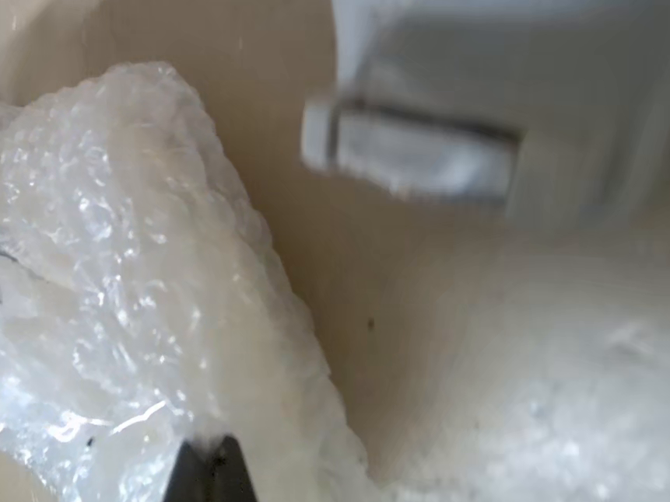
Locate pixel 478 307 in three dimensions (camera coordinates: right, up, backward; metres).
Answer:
(0.029, -0.010, -0.129)

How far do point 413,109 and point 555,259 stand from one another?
52 mm

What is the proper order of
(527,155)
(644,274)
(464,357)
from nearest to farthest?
1. (527,155)
2. (644,274)
3. (464,357)

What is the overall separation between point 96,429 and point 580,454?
4.15 inches

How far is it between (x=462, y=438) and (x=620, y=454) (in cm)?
3.1

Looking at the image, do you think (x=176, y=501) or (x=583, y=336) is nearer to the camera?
(x=176, y=501)

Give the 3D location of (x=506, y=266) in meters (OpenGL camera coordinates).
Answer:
(0.033, -0.002, -0.123)

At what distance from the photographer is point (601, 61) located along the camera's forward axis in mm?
76

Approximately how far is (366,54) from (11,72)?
200 millimetres

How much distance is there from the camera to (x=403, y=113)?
8.0cm

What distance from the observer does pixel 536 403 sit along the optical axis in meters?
0.130

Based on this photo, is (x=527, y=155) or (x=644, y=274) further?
(x=644, y=274)

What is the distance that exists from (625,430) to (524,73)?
73mm

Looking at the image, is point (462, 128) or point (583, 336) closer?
point (462, 128)

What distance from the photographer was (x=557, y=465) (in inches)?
5.20

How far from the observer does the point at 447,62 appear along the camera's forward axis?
86 mm

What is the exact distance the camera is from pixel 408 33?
0.086 metres

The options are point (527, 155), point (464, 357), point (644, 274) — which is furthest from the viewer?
point (464, 357)

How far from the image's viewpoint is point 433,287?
133mm

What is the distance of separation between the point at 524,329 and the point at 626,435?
0.023 meters

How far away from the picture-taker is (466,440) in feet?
0.466

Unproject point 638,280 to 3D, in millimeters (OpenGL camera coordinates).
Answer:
(52, -4, -112)

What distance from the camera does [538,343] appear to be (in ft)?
0.411
